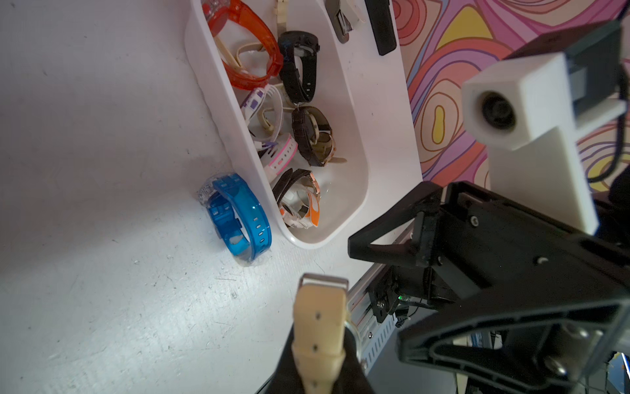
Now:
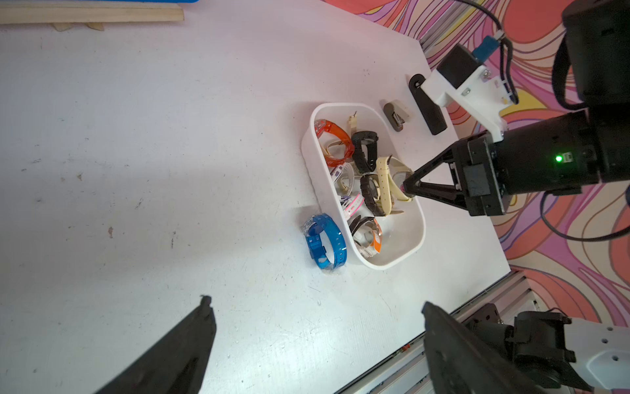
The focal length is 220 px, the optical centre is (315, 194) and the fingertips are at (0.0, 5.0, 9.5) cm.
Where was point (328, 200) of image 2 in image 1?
[240, 151]
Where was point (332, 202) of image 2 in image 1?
[245, 154]
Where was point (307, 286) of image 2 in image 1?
[215, 277]
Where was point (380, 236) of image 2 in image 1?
[317, 199]
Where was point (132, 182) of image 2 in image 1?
out of view
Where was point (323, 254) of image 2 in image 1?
[237, 231]
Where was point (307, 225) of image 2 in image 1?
[205, 194]
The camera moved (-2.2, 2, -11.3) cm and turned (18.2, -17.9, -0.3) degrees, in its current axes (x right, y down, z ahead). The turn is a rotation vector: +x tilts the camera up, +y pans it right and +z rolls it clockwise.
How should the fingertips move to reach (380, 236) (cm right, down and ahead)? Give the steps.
In image 1: (317, 199)
Lens distortion: small
Corrected for the turn = (317, 199) rotated by (-18.2, 17.9, 0.3) degrees = (391, 275)
Disparity in y = 275 - 236 = 39 px
Pixels from centre = 275 - 194 = 81 px
Depth = (focal length * move down - pixels from centre * move ahead) / disparity = (220 * 2 - 81 * (-11.3)) / 39 = (440 - (-915.3)) / 39 = 1355.3 / 39 = 34.8 cm
Right of the camera ≈ 10.2 cm
Down from the camera ≈ 6.4 cm
From the fingertips = (right, down, depth) - fingertips = (10.2, 6.4, 34.8) - (0.0, 5.0, 9.5) = (10.2, 1.4, 25.3) cm
Between the fingers? no
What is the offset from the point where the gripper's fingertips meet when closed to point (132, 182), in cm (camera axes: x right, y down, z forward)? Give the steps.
In image 1: out of view, so can't triangulate
Depth ≈ 24.9 cm
Right of the camera ≈ -20.7 cm
Down from the camera ≈ -1.2 cm
From the fingertips = (right, down, depth) - fingertips = (-20.7, -1.2, 24.9) - (0.0, 5.0, 9.5) = (-20.7, -6.2, 15.4) cm
Between the fingers? no
